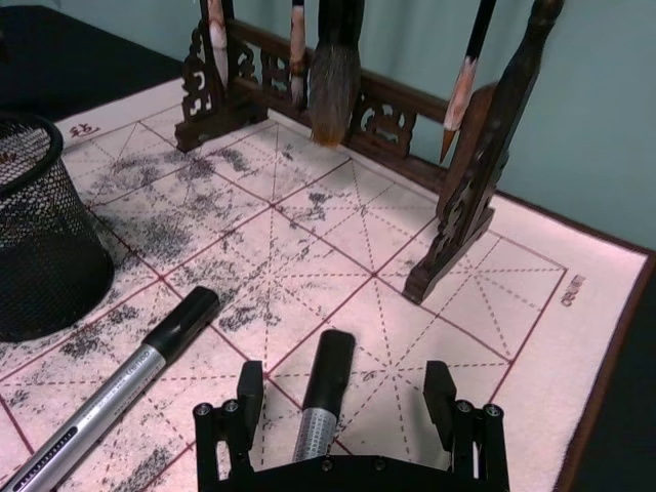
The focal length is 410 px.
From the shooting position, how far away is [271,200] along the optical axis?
0.33 metres

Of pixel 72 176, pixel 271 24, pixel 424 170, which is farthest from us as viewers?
pixel 271 24

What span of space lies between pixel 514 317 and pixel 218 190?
9.39 inches

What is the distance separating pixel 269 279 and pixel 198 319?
56 millimetres

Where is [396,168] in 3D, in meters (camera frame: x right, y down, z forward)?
(0.048, -0.052, 0.273)

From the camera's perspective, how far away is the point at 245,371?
0.15 m

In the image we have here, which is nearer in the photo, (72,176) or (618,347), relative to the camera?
(618,347)

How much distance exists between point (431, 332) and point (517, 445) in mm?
72

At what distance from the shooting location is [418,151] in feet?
1.30

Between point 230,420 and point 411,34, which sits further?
point 411,34

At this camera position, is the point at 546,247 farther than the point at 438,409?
Yes

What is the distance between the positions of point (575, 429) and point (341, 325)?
0.436 feet

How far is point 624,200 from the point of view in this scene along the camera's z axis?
0.30m

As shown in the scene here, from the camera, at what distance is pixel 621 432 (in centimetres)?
20.2

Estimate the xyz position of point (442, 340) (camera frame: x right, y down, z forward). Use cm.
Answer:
(6.9, 5.6, 23.9)

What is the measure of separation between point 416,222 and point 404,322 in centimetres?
9.6

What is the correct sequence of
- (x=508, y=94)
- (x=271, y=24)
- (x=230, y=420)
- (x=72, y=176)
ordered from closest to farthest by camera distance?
(x=230, y=420), (x=508, y=94), (x=72, y=176), (x=271, y=24)

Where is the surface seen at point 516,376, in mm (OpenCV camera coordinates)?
(107, 73, 225)

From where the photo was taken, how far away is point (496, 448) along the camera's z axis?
0.12 m

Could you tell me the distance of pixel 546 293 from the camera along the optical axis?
26.9cm

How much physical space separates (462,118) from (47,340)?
26.3cm

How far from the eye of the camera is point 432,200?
0.34 metres

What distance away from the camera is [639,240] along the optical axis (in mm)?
309
